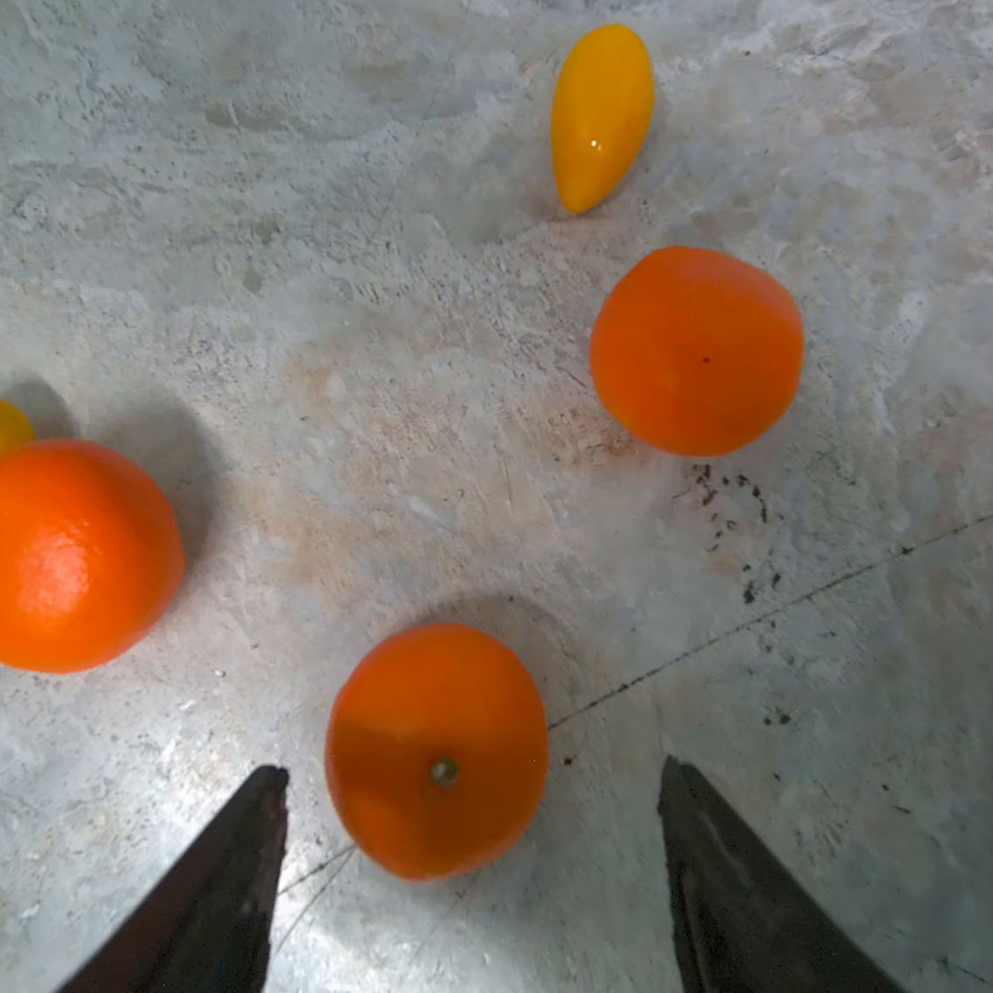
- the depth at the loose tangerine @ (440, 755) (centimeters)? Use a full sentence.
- From where the picture was taken, the loose tangerine @ (440, 755) is about 10.4 cm away.
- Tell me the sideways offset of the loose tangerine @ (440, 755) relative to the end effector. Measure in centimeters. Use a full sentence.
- Compared with the fingertips, the loose tangerine @ (440, 755) sits off to the side by 0.4 cm left.
